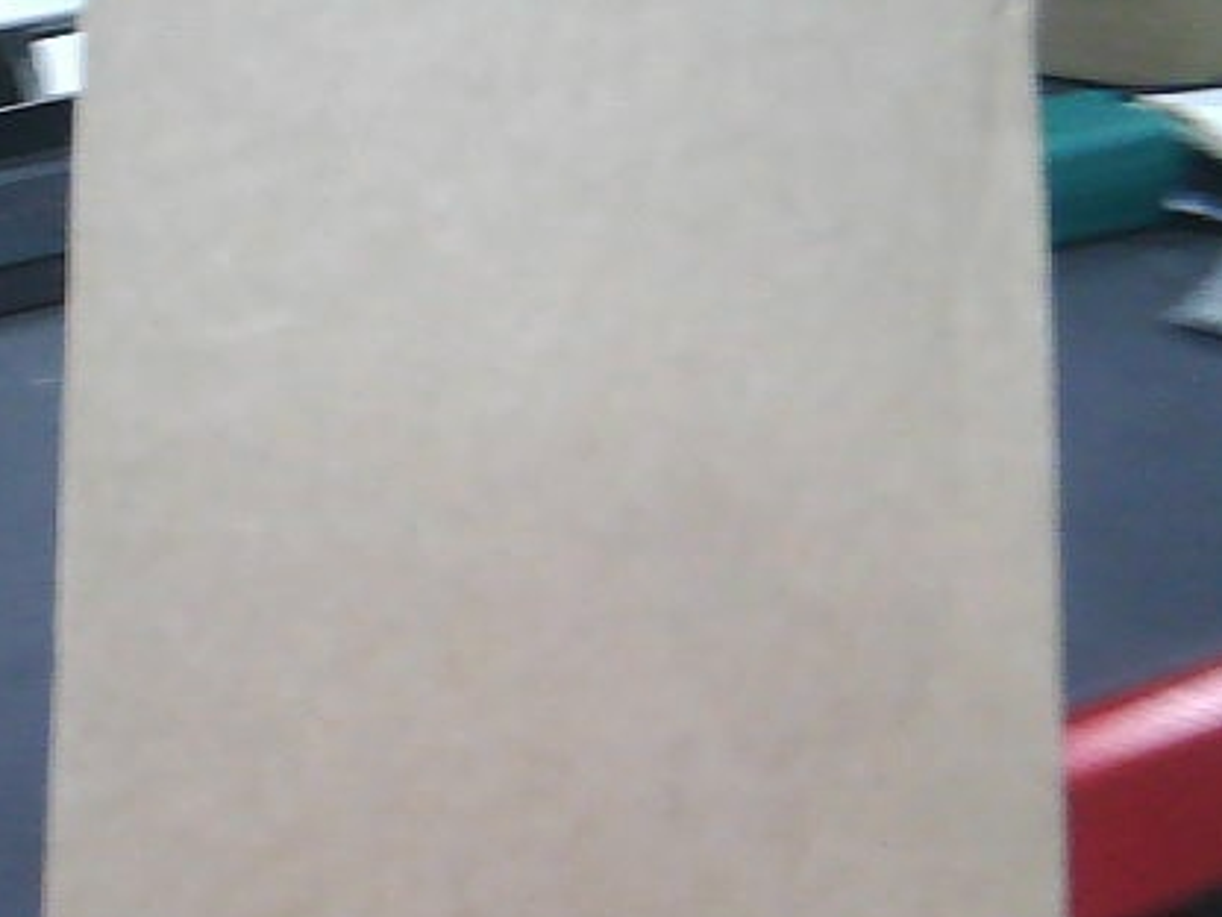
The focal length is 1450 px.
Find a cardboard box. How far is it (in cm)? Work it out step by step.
Position in the image: (556, 706)
Edge pixels: (57, 673), (1058, 673)
Apparent span = 1058 − 57 = 1001 px
Actual span ≈ 5.2 cm
Depth = focal length × actual span / apparent span = 1450 × 5.2 / 1001 = 7.5 cm
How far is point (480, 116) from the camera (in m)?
0.077
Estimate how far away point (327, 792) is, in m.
0.075
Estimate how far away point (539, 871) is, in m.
0.074
